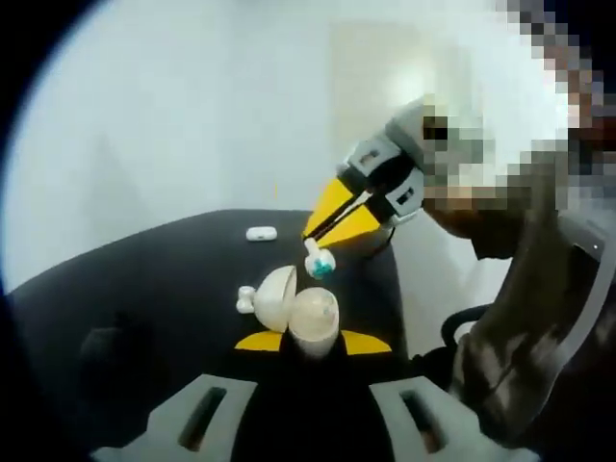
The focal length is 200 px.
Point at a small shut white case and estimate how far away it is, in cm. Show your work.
Position in the image: (261, 234)
Opposite edges: (245, 233), (276, 233)
Span in the image = 276 − 245 = 31 px
True span ≈ 6.0 cm
Depth = focal length × true span / span in the image = 200 × 6.0 / 31 = 38.7 cm
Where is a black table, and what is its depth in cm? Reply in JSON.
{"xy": [143, 280], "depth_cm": 19.6}
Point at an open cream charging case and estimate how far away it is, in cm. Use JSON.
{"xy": [313, 318], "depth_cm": 10.1}
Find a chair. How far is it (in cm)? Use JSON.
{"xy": [462, 321], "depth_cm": 34.8}
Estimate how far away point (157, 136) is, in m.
0.478
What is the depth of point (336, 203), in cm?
14.5
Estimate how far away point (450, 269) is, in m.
0.679
